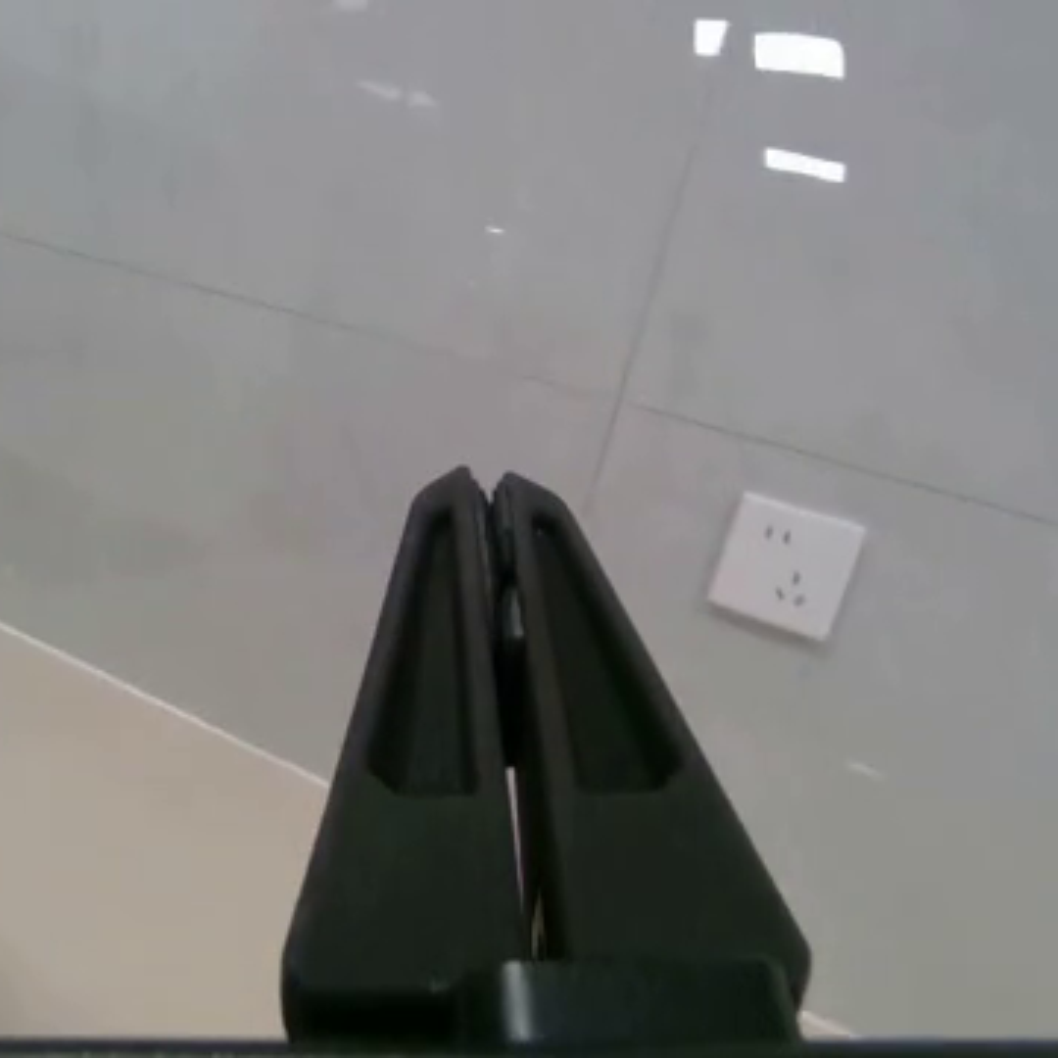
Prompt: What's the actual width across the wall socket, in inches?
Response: 3.6

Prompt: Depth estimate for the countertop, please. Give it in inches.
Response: 23.6

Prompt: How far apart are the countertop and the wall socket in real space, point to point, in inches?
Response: 20.3

